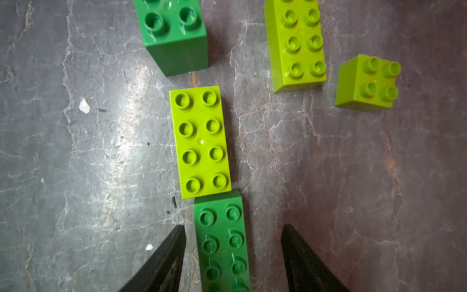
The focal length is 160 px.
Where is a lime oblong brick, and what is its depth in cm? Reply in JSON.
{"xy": [201, 141], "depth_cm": 10.4}
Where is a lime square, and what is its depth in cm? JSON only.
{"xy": [369, 83], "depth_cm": 11.2}
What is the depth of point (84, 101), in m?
0.11
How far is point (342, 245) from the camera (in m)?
0.14
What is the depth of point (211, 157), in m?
0.10
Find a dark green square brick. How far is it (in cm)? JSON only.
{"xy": [174, 30], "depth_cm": 8.2}
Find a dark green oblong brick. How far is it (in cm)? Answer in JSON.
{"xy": [222, 242], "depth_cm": 10.7}
